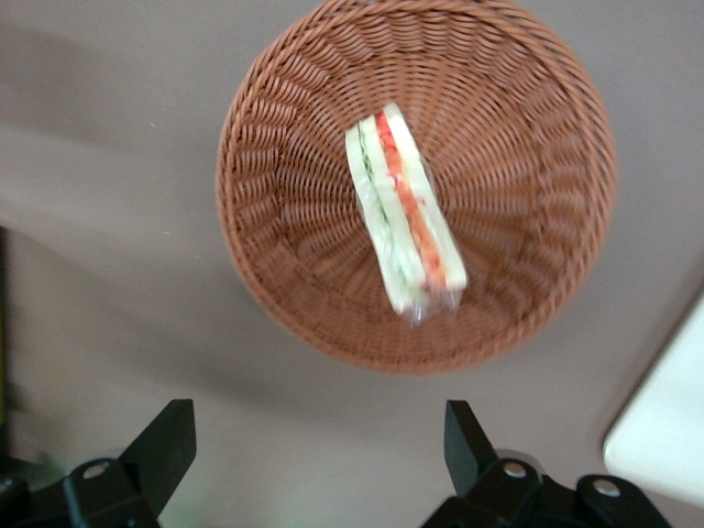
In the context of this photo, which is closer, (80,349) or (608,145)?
(608,145)

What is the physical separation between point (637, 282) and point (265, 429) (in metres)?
0.403

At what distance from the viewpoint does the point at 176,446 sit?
0.436 ft

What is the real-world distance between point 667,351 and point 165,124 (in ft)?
1.618

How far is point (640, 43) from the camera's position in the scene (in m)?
0.307

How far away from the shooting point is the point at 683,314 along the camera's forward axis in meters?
0.374

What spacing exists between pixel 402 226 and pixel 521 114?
5.46 inches

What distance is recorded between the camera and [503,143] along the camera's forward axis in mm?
333

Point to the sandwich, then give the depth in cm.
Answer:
[405, 216], 28.4 cm

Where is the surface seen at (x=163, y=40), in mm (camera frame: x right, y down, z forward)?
(-157, -189, 348)

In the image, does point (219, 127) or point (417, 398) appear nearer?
point (219, 127)

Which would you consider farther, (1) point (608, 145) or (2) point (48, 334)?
(2) point (48, 334)

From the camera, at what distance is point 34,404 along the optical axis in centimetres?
51.6

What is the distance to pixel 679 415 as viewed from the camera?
0.405 metres

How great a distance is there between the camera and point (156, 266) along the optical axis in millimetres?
426

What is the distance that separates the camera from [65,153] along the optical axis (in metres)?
0.395

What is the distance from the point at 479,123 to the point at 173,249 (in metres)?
0.302

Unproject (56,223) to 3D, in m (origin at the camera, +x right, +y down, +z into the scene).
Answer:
(-0.298, -0.046, 0.423)

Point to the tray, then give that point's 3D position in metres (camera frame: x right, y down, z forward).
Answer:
(664, 424), at (0.299, 0.149, 0.410)
